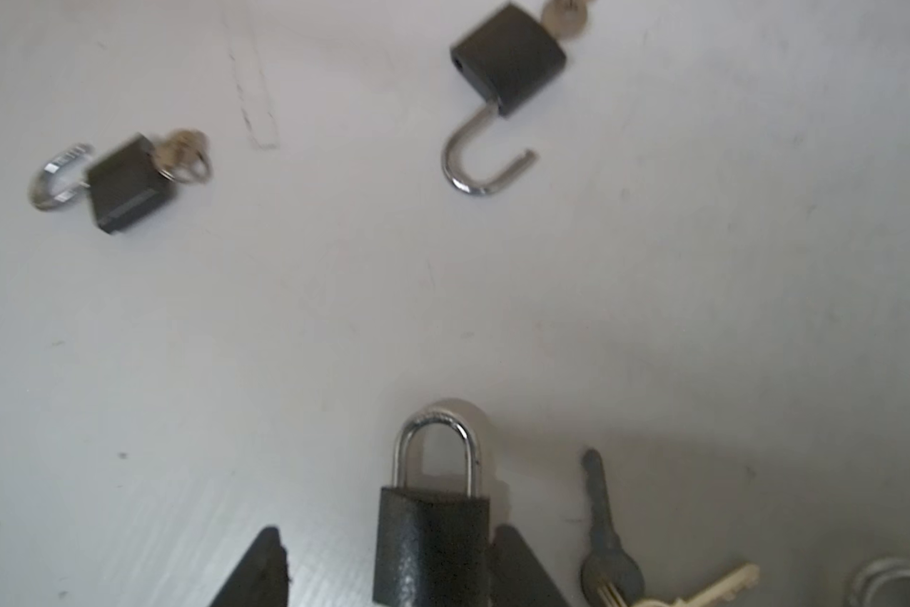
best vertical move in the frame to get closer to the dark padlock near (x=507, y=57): up
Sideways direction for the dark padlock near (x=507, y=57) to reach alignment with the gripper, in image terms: left.
